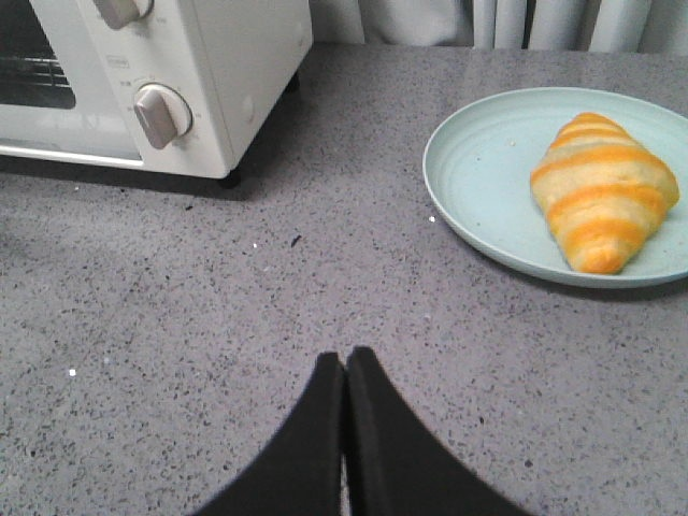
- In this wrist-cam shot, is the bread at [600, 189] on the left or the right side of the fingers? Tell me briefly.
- The bread at [600, 189] lies to the gripper's right.
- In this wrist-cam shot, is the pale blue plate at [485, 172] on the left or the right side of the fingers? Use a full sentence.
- The pale blue plate at [485, 172] lies to the gripper's right.
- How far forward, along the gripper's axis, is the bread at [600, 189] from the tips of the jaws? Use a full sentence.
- Only counting the approach direction, the bread at [600, 189] is forward of the fingertip plane by 19.6 cm.
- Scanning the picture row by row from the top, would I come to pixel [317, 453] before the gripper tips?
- No.
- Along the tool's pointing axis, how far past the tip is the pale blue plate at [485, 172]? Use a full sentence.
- Only counting the approach direction, the pale blue plate at [485, 172] is forward of the fingertip plane by 28.0 cm.
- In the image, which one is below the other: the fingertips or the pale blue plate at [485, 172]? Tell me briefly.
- The fingertips appear below the pale blue plate at [485, 172] in the image.
